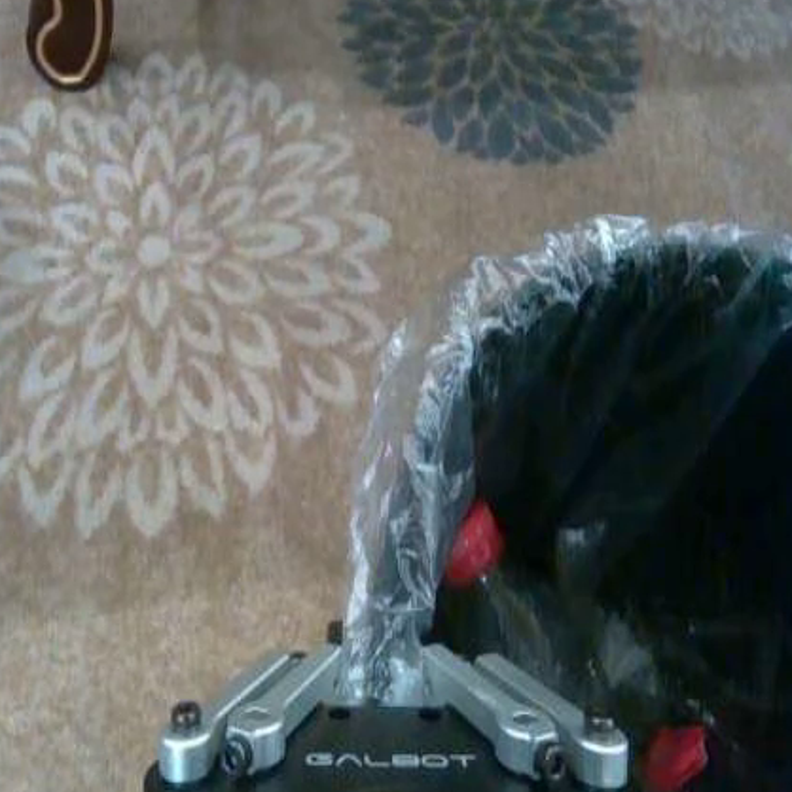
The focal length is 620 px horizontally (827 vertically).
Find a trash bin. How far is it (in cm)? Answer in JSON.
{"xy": [686, 412], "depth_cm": 24.4}
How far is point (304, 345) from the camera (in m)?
0.55
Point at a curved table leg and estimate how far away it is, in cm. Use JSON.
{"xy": [76, 18], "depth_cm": 60.7}
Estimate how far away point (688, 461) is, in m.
0.25
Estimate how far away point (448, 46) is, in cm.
73.3
